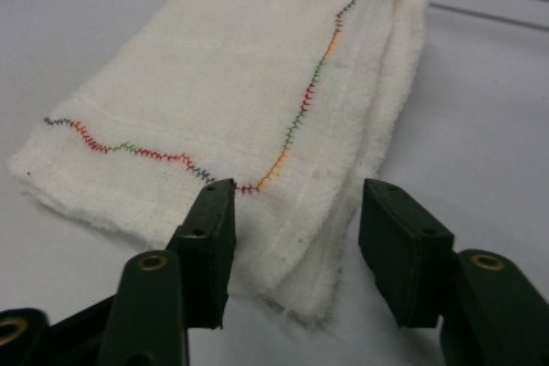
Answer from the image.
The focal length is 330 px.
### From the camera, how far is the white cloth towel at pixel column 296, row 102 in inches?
4.9

